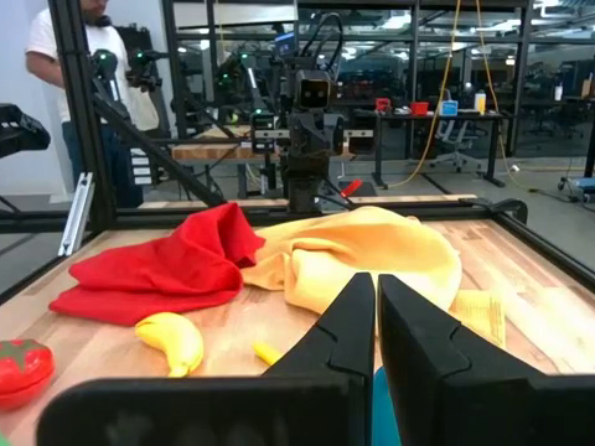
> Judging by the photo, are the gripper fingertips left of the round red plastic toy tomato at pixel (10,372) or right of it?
right
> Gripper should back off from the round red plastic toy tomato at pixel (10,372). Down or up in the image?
up
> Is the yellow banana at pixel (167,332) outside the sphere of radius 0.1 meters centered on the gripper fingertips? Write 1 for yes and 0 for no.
1
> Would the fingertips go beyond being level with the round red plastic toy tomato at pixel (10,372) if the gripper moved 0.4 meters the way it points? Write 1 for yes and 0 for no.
1
